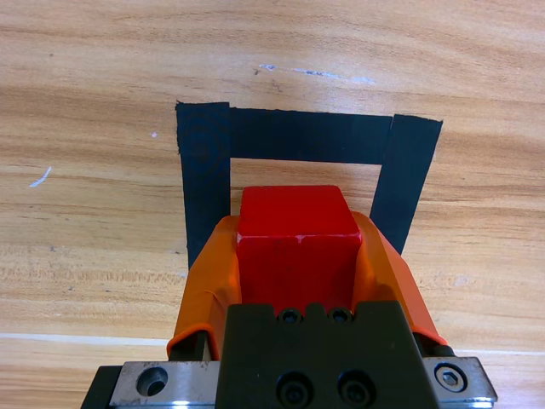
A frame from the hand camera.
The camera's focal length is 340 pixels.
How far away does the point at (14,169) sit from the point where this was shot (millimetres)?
137 mm

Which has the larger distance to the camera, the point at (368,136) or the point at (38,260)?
the point at (38,260)

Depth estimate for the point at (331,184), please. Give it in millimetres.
142 mm

